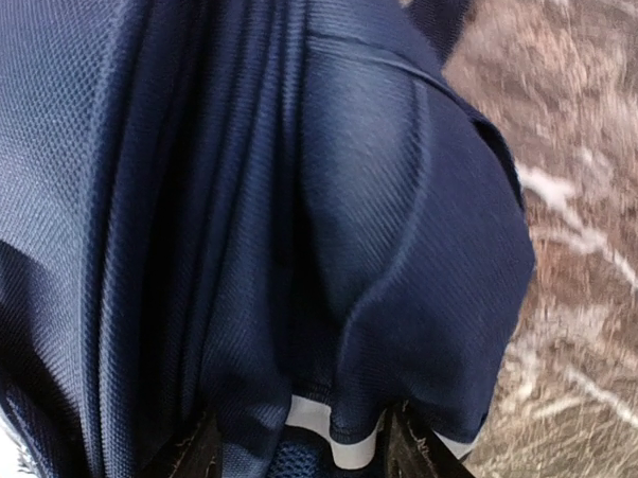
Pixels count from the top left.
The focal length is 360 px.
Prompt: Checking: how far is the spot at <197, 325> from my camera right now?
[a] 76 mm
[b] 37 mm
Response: [a] 76 mm

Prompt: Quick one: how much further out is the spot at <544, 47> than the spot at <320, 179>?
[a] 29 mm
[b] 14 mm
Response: [a] 29 mm

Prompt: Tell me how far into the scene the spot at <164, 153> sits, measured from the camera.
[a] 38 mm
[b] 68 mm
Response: [b] 68 mm

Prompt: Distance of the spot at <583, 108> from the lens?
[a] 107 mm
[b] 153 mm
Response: [a] 107 mm

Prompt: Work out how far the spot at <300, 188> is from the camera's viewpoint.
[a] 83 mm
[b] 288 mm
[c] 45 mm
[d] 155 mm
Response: [a] 83 mm

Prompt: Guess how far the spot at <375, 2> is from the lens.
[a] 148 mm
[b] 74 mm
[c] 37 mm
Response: [b] 74 mm

